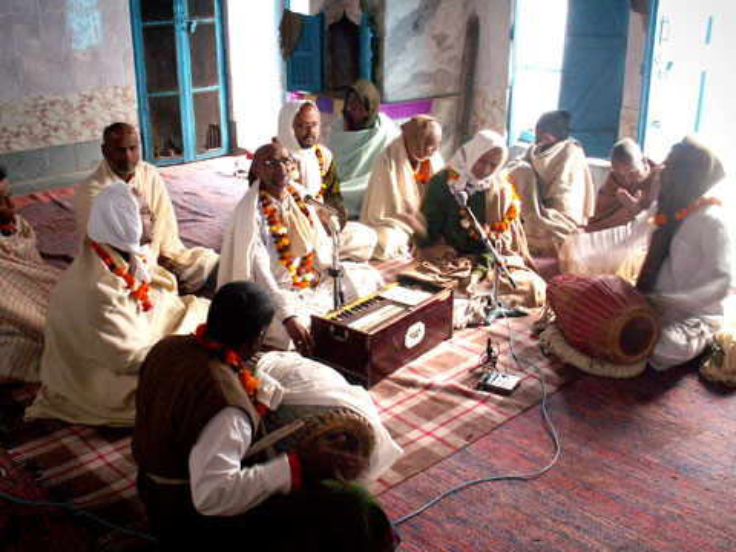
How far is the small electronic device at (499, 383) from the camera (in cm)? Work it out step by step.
Edges: (480, 377), (517, 387)
Real size ≈ 20.0 cm
Size in pixels = sqrt((517 - 480)^2 + (387 - 377)^2) = 38 px
Focal length ≈ 740 px
Depth = focal length * real size / size in pixels = 740 * 20.0 / 38 = 389.5 cm
